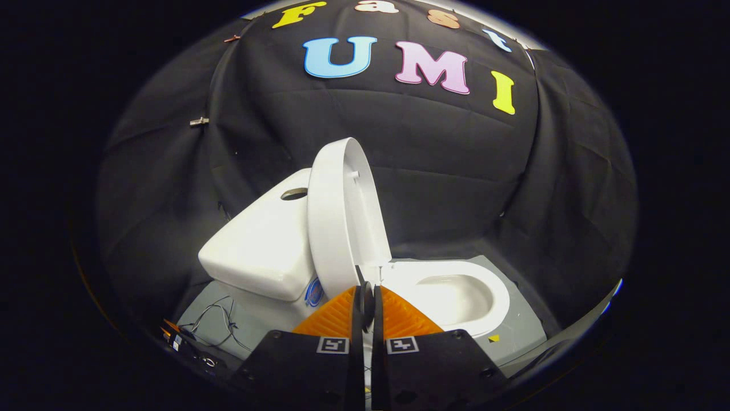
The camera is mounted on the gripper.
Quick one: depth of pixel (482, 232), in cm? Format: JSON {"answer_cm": 103.5}
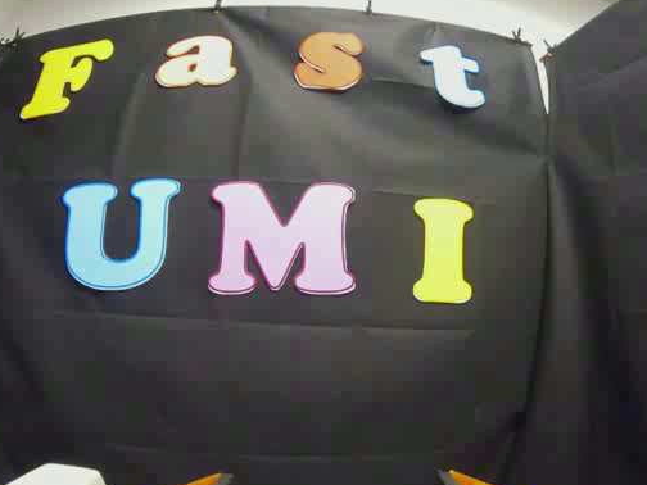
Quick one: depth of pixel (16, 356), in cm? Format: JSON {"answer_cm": 88.1}
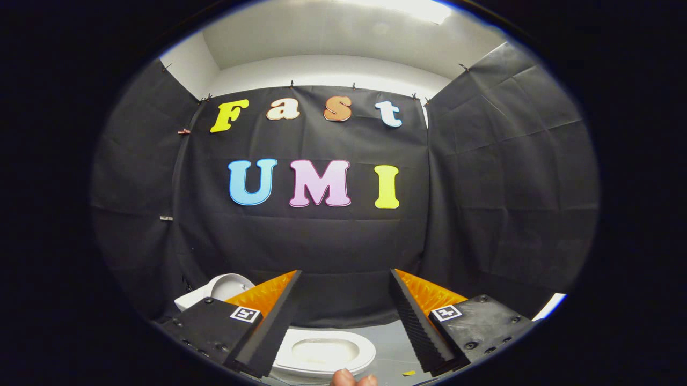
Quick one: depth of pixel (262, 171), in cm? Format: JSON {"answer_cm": 95.4}
